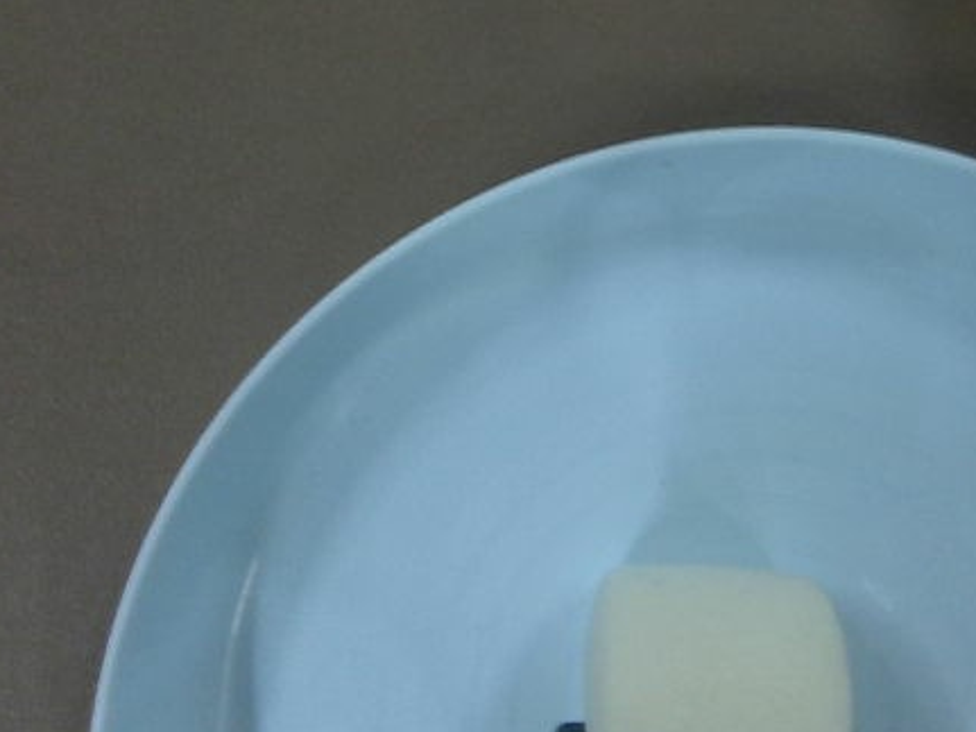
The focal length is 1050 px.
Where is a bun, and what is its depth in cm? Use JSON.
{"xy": [718, 665], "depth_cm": 12.4}
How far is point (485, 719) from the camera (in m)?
0.161
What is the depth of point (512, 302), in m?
0.156
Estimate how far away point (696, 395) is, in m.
0.163
